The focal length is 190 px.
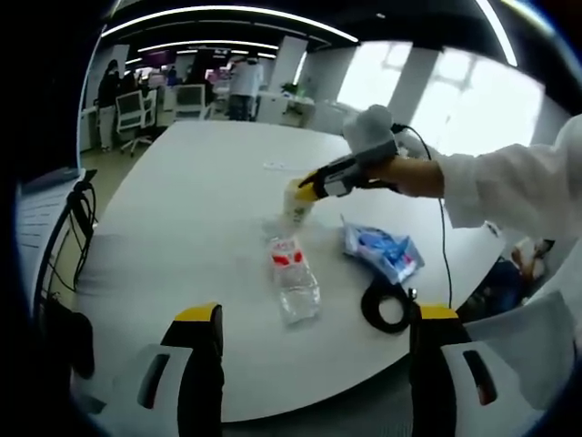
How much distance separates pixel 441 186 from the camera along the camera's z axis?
215 mm

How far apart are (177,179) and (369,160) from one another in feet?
1.508

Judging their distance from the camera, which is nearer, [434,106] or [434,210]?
[434,210]

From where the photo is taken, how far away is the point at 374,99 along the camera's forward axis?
3.071 metres

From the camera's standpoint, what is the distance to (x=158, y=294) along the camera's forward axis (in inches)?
8.12

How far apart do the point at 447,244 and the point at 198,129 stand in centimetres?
114.2

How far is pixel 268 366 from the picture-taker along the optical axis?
19.1 cm

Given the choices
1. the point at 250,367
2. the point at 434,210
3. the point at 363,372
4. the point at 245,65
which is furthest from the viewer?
the point at 245,65

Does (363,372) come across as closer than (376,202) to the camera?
Yes

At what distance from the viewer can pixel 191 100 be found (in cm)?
172.2

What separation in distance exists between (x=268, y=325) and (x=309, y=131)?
1.114 m

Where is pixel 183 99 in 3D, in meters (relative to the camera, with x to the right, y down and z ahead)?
(-1.600, -1.566, 1.671)

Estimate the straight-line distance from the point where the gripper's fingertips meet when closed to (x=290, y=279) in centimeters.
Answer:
13.5

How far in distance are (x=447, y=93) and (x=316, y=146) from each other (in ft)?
8.302

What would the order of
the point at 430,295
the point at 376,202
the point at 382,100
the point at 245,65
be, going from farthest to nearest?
1. the point at 382,100
2. the point at 245,65
3. the point at 376,202
4. the point at 430,295

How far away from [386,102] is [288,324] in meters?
3.748

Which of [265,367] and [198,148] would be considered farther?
[198,148]

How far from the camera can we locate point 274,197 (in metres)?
0.466

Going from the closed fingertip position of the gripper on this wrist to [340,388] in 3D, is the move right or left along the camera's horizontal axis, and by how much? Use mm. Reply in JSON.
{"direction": "right", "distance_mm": 44}

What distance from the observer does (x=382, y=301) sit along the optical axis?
0.314 m

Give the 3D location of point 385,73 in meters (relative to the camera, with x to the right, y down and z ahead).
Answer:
(1.448, -2.871, 2.651)

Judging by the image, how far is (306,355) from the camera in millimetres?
216

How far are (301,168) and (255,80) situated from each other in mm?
2430

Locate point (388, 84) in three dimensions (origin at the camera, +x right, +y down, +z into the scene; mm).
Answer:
(1461, -2564, 2653)

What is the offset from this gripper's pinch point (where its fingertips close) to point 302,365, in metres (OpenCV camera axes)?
(-0.007, 0.136, 0.079)

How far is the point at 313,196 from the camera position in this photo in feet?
0.988

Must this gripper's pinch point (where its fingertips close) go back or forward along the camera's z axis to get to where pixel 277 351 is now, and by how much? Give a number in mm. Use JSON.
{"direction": "forward", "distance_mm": 86}
